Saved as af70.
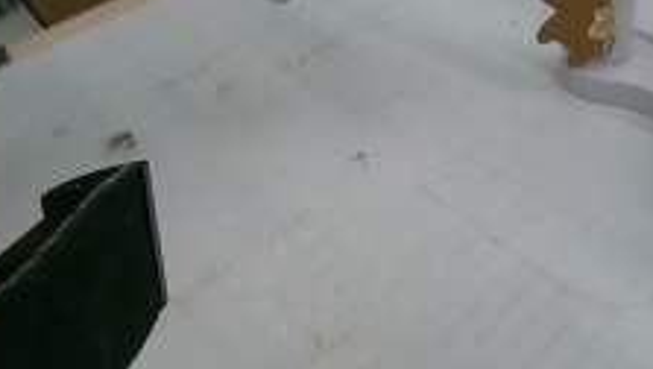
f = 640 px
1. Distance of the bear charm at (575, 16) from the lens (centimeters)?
31.4 cm.
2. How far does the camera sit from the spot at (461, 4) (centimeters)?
44.4 cm.
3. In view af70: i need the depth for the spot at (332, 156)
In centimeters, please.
35.2 cm.
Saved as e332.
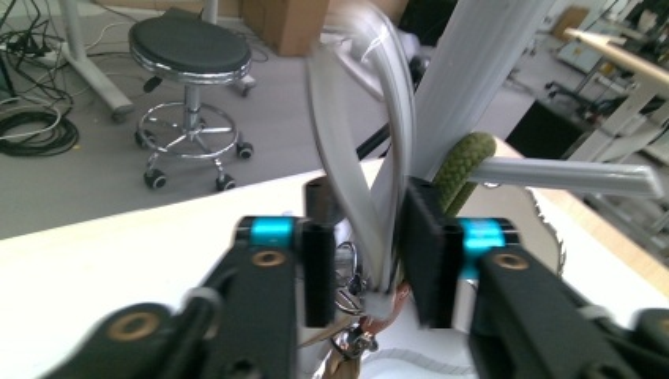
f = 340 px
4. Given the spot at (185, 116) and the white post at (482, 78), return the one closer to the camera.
The white post at (482, 78).
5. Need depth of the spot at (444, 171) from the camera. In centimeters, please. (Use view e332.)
9.0 cm.
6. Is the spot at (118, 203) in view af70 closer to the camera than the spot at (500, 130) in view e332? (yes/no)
Yes.
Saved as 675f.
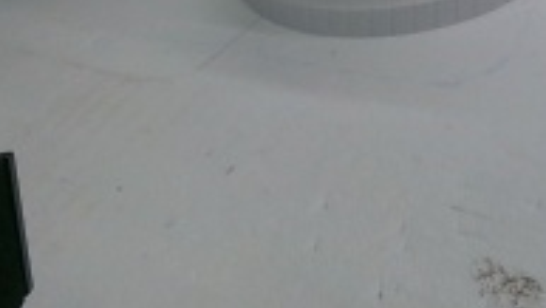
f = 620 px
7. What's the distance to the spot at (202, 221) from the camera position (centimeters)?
22.0 cm.
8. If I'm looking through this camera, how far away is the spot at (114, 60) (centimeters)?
31.9 cm.
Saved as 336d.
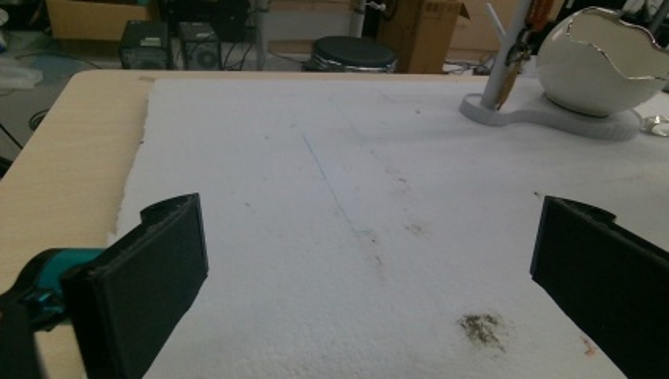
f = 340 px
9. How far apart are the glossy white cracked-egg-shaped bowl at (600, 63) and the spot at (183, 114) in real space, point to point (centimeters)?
42.8 cm.
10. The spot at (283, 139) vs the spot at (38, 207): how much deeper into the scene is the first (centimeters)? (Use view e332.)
53.7 cm.
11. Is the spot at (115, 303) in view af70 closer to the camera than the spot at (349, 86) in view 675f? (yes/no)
Yes.
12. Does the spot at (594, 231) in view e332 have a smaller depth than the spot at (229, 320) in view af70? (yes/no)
No.
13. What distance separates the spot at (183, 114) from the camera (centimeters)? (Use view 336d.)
31.4 cm.
